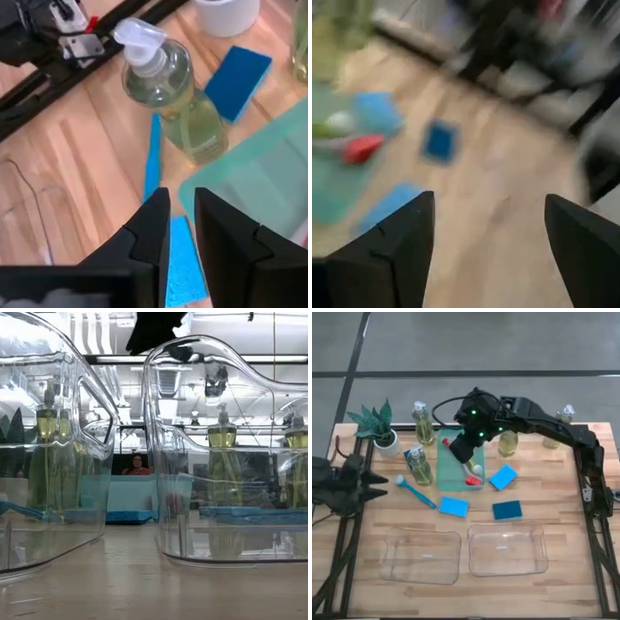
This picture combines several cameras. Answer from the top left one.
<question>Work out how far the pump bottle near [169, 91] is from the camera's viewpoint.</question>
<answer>The range from the camera to the pump bottle near [169, 91] is 24.8 centimeters.</answer>
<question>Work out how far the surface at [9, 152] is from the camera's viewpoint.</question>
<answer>The range from the camera to the surface at [9, 152] is 55.4 centimeters.</answer>
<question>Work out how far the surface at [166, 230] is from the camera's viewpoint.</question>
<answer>The range from the camera to the surface at [166, 230] is 7.4 centimeters.</answer>
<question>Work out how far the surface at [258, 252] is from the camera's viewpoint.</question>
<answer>The range from the camera to the surface at [258, 252] is 6.2 centimeters.</answer>
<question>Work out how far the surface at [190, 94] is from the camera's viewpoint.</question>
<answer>The range from the camera to the surface at [190, 94] is 27.2 centimeters.</answer>
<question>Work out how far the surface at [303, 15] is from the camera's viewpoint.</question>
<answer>The range from the camera to the surface at [303, 15] is 30.9 centimeters.</answer>
